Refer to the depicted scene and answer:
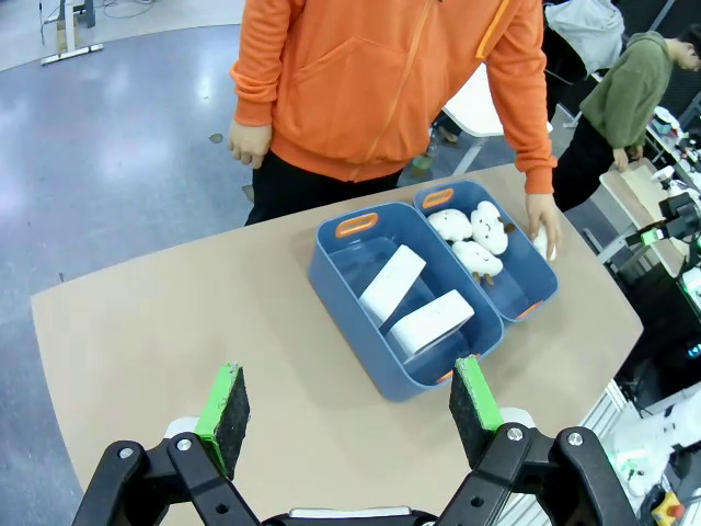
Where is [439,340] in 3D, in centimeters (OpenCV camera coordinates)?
(13.4, 10.6, 57.7)

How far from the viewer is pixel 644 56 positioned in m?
1.011

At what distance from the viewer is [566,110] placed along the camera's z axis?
3149mm

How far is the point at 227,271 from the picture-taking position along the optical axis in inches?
22.73

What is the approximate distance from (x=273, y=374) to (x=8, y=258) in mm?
1442

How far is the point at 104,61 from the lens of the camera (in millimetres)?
1957

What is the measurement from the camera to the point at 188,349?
1.624 ft

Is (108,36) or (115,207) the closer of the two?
(115,207)

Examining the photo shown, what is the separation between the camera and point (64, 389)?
403mm

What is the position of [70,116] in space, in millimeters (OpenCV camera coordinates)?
(-1494, -814, 1638)

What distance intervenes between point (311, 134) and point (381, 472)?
1.716 ft

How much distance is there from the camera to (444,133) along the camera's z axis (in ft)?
7.854

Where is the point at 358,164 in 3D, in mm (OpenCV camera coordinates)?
(16, -193, 718)

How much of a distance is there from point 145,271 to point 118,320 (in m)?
0.087

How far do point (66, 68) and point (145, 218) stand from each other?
148.3 cm

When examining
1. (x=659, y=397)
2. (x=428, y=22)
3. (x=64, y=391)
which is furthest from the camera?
(x=659, y=397)

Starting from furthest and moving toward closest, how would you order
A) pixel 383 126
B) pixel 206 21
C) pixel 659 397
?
1. pixel 206 21
2. pixel 659 397
3. pixel 383 126

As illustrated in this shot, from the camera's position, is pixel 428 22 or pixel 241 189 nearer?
pixel 428 22

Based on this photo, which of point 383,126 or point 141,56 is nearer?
point 383,126

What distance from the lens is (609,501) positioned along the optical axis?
0.067m

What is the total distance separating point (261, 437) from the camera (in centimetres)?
46.2

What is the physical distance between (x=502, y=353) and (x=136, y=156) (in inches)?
69.12

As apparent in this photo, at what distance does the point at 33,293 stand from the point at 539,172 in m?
1.652
